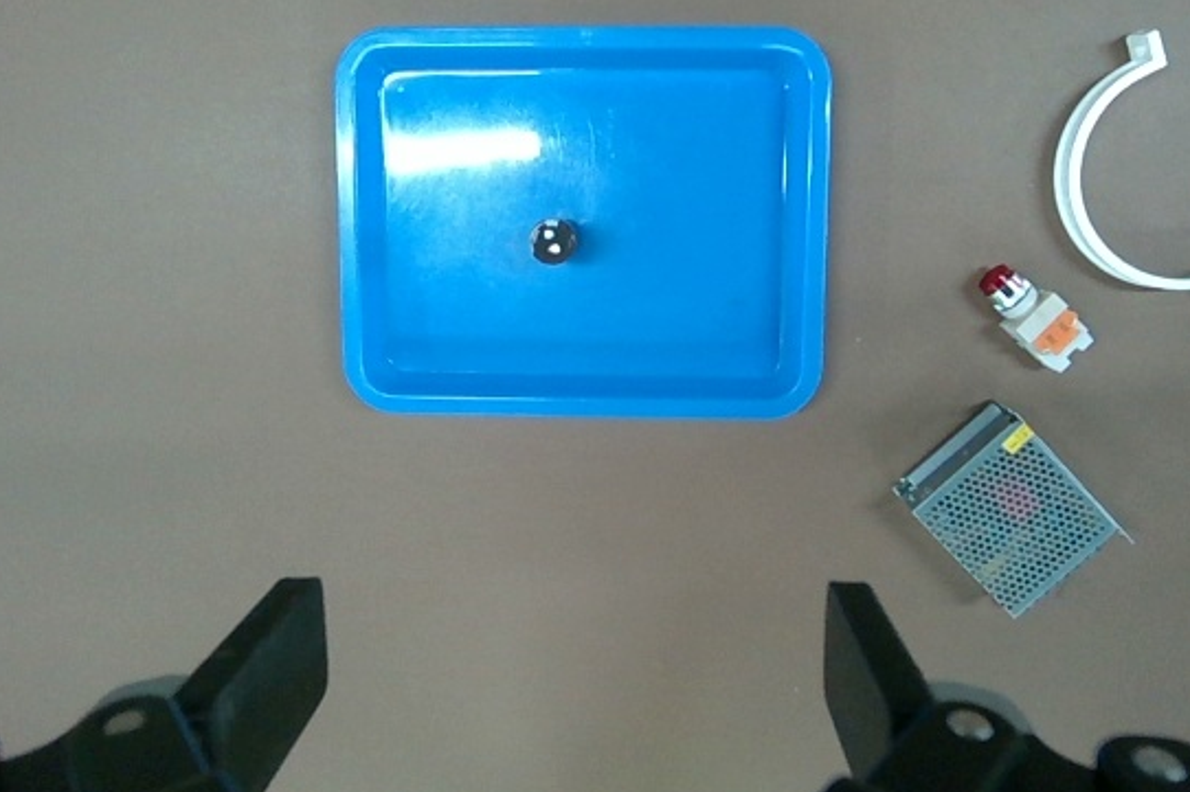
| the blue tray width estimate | 33 cm. |
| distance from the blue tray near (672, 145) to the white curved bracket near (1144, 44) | 32 cm. |
